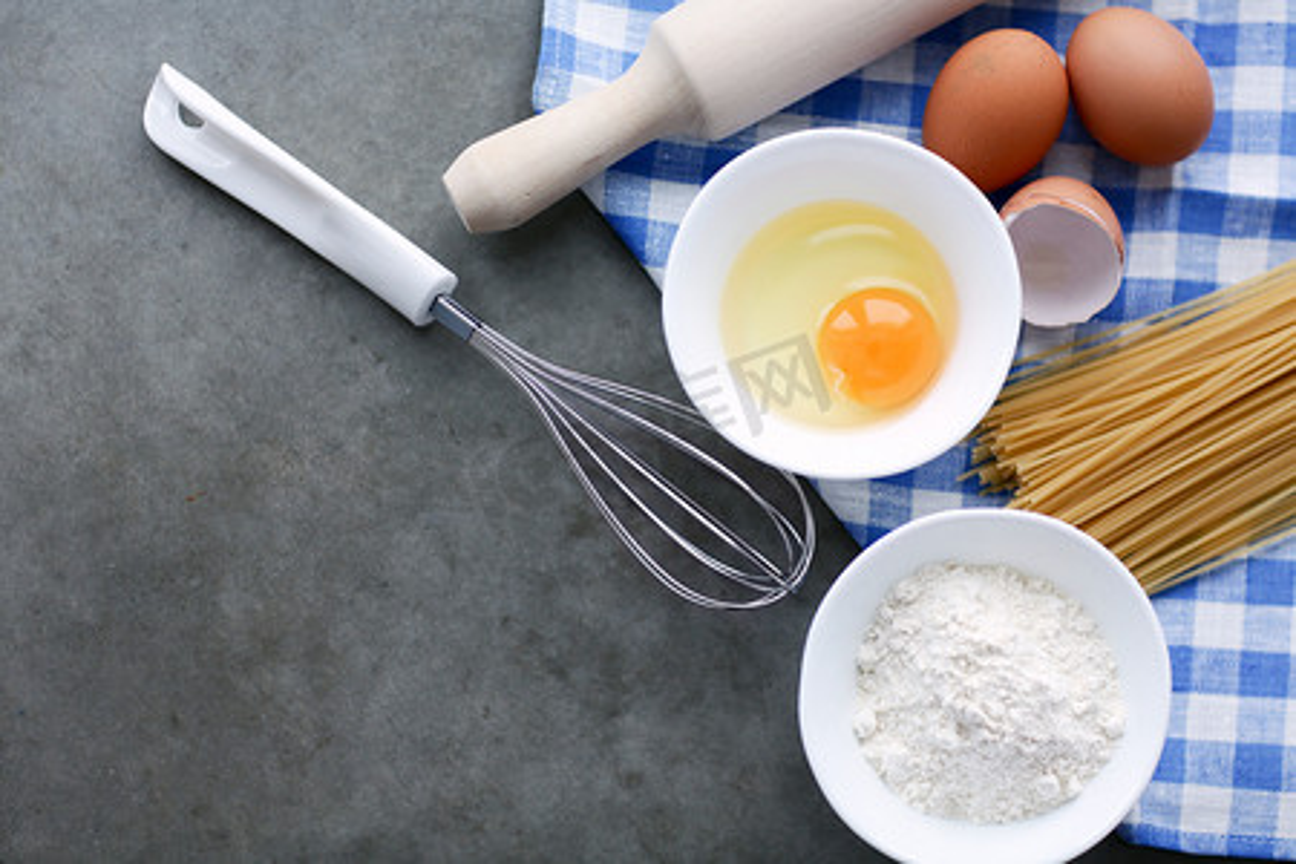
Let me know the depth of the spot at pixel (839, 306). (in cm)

64.7 cm

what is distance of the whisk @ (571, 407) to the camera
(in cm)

69.5 cm

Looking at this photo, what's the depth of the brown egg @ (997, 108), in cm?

62.4 cm

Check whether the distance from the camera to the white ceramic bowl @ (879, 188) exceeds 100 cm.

no

